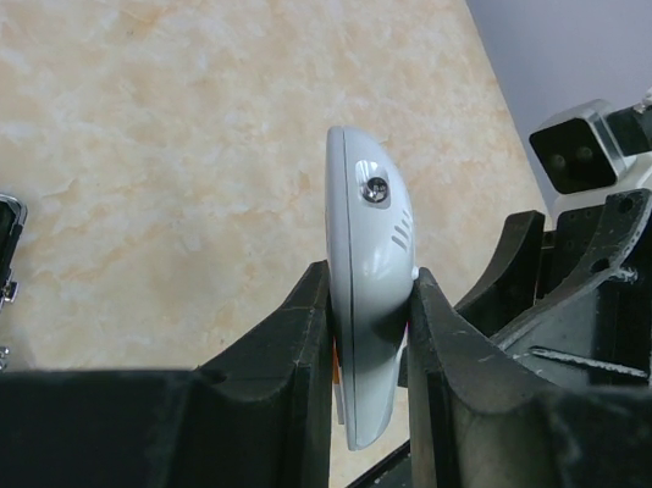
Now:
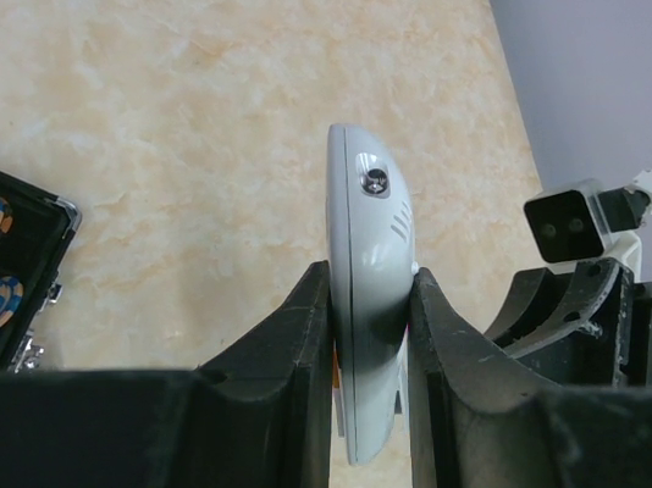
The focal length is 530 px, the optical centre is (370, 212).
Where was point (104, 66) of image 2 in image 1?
[29, 48]
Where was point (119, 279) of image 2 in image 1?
[81, 268]
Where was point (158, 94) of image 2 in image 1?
[93, 71]
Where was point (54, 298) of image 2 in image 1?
[10, 296]
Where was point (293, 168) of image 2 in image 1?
[250, 132]
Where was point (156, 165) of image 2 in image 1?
[103, 146]
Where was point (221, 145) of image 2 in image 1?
[170, 117]
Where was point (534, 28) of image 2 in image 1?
out of view
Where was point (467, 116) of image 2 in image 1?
[427, 56]
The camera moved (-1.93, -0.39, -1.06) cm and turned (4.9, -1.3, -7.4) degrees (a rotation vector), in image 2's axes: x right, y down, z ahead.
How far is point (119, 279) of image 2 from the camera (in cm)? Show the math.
Same point in image 1: (81, 268)
Lens distortion: small
With the camera's turn undone = (81, 268) rotated by (-4.9, 1.3, 7.4) degrees = (86, 276)
Shift in x = 86 - 119 = -33 px
Pixels from centre = 86 - 370 = -284 px
Depth = (focal length · move right - pixels from centre · move ahead) / shift = (530 · (-1.93) - (-284) · (-1.06)) / (-33) = (-1022.9 - 301.04) / (-33) = -1323.94 / (-33) = 40.1 cm
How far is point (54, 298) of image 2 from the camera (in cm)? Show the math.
Same point in image 1: (10, 296)
Lens distortion: small
With the camera's turn undone = (10, 296) rotated by (-4.9, 1.3, 7.4) degrees = (12, 295)
Shift in x = 12 - 54 = -42 px
Pixels from centre = 12 - 370 = -358 px
Depth = (focal length · move right - pixels from centre · move ahead) / shift = (530 · (-1.93) - (-358) · (-1.06)) / (-42) = (-1022.9 - 379.48) / (-42) = -1402.38 / (-42) = 33.4 cm
